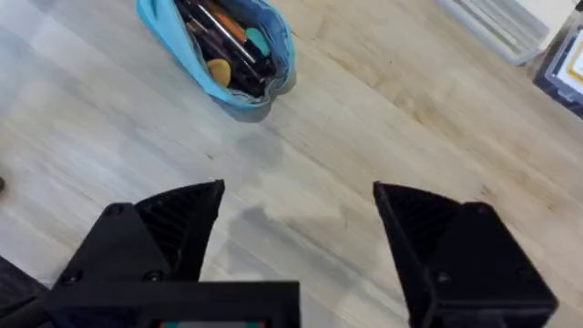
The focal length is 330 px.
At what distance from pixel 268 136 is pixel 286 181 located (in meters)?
0.07

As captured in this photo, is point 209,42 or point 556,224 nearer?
point 209,42

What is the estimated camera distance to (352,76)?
47.8cm

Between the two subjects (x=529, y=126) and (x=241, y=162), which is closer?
(x=241, y=162)

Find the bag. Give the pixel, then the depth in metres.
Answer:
[219, 50], 0.425 metres

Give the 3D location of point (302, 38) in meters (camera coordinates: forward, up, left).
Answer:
(0.477, 0.172, -0.011)

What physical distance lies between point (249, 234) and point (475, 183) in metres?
0.33

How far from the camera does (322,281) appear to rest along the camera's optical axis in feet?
1.44

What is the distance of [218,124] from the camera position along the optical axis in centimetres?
44.8

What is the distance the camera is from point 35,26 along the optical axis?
1.439 ft

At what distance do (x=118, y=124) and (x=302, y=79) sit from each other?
0.25 m

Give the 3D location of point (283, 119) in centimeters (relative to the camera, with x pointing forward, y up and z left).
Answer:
(45.9, 5.4, 1.6)

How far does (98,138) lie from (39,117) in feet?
0.25

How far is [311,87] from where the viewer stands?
0.47 m

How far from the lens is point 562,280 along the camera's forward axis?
1.553ft

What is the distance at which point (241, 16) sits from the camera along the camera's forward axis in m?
0.43

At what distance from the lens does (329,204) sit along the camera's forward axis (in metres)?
0.45

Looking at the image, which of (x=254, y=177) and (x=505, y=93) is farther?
(x=505, y=93)
